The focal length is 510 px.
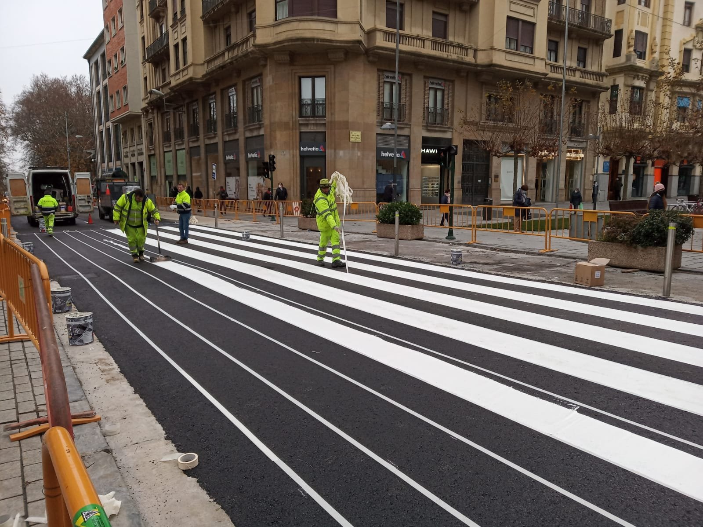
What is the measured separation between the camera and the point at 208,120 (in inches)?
1505

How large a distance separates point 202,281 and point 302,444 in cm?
650

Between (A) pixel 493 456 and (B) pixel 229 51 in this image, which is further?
(B) pixel 229 51

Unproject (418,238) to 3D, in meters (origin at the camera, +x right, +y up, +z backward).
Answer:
(2.19, 0.83, -16.56)

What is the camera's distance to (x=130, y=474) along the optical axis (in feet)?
10.5

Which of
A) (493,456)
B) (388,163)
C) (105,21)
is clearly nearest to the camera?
(493,456)

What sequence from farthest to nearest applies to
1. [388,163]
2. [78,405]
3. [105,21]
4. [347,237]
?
[105,21] > [388,163] > [347,237] > [78,405]

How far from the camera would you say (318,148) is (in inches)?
1153

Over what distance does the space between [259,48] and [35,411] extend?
28.2 meters

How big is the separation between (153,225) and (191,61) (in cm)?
1968

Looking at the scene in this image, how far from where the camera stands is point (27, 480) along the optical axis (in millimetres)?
3115

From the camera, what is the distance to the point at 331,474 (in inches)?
125

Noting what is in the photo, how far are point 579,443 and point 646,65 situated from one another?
49928 millimetres

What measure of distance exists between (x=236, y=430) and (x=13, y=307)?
12.1 ft

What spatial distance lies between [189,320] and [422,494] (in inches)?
184

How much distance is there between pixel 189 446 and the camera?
138 inches

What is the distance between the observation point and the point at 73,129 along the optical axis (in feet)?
232

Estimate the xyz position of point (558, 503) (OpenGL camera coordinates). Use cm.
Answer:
(118, -136, -287)

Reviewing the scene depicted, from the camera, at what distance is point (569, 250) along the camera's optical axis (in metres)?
13.7

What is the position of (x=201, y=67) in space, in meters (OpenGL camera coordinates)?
(-11.03, 14.35, -37.16)

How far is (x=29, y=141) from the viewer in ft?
223

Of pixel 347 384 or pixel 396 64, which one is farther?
pixel 396 64

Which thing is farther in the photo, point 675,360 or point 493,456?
point 675,360
